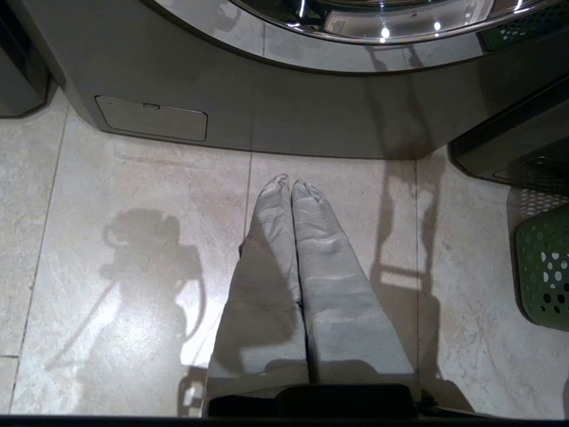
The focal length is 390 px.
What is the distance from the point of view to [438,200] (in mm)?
795

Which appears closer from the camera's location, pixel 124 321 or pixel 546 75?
pixel 546 75

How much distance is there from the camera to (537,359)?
769mm

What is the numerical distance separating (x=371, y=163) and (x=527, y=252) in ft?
1.10

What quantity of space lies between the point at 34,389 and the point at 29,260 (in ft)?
0.66

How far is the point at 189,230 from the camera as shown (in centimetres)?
67.3

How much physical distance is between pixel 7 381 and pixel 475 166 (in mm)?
893

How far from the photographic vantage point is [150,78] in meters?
0.48

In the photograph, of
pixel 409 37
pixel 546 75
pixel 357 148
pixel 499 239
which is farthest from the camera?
pixel 499 239

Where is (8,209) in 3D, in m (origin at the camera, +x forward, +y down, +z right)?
(0.610, -0.007, -0.458)

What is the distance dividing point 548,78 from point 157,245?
0.61m

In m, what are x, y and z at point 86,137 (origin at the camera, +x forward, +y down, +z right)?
(0.662, -0.134, -0.350)

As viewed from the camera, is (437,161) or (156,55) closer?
(156,55)

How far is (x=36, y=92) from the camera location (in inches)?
23.79

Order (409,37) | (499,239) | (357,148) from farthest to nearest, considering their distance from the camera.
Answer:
(499,239)
(357,148)
(409,37)

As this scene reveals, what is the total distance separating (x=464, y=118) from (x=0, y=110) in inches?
28.72

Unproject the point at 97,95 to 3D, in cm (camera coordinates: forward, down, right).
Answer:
(53.2, -16.8, -26.5)

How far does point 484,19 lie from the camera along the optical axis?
385 millimetres

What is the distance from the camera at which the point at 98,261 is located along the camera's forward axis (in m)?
0.63

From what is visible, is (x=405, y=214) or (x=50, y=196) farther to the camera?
(x=405, y=214)

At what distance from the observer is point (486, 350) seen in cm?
74.8

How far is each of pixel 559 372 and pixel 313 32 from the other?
0.79 m

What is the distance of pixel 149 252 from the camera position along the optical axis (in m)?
0.65
